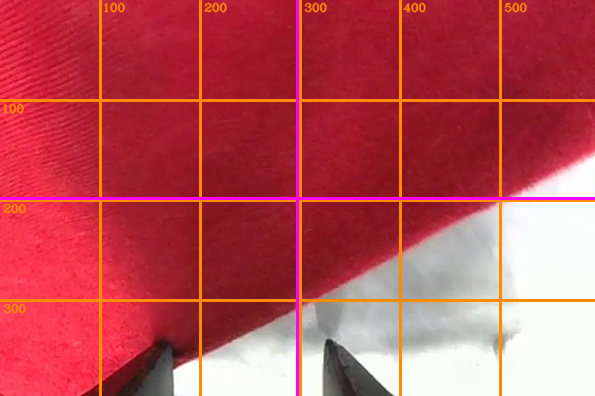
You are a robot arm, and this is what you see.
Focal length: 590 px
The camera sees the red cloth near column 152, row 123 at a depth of 0.097 meters.
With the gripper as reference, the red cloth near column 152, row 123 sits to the left.
